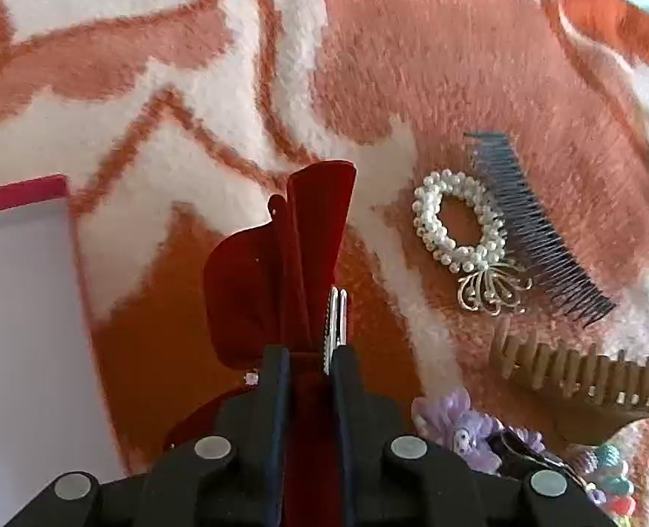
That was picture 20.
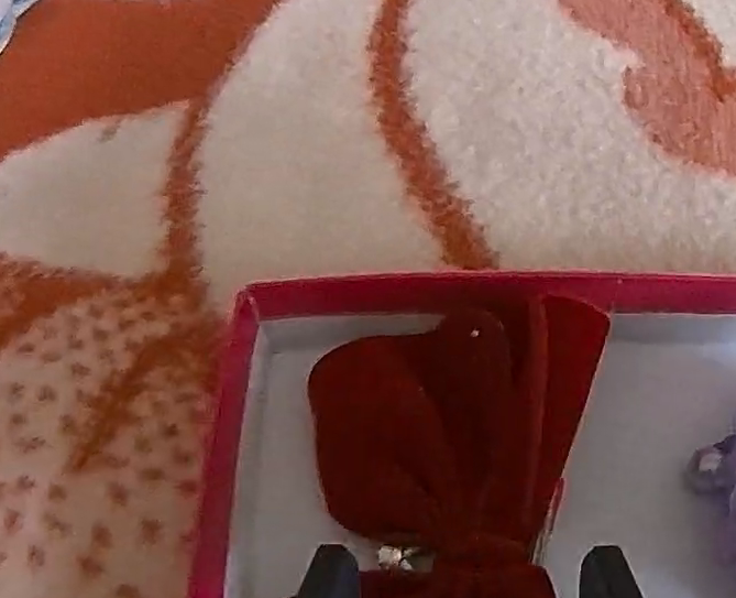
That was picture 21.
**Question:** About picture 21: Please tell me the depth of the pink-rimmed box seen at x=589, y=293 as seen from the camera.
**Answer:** 17.0 cm

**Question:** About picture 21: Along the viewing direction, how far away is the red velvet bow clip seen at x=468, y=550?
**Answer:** 13.7 cm

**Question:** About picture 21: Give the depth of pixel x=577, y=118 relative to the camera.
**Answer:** 24.1 cm

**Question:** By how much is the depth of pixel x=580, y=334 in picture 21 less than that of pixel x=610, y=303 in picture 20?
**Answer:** 6.1 cm

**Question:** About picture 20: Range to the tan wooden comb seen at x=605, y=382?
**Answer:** 17.2 cm

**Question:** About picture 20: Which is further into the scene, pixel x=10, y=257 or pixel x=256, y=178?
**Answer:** pixel x=256, y=178

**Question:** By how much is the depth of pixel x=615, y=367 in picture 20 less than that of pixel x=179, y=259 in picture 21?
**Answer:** 4.8 cm

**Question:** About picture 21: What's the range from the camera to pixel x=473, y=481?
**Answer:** 14.7 cm

